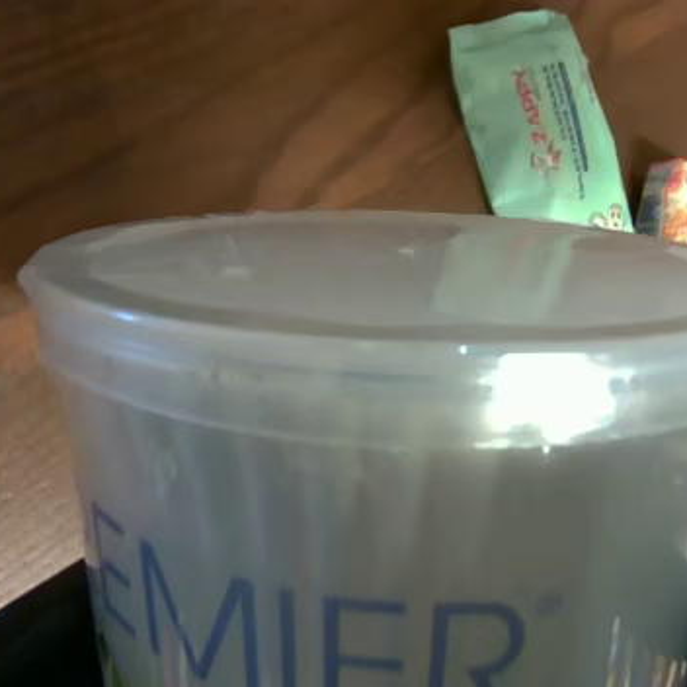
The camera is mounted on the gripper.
How far away along the pointing direction is the green packet seen at 535,123 from the gripper fingertips? Reply in plain English.
About 214 millimetres, forward only.

The green packet seen at 535,123: does the gripper go up or down in its camera picture to point straight at it? Reply in plain English.
Up.

What lateral offset separates the green packet seen at 535,123 from the gripper's fingertips? Reply in plain English.
Roughly 63 millimetres to the right.

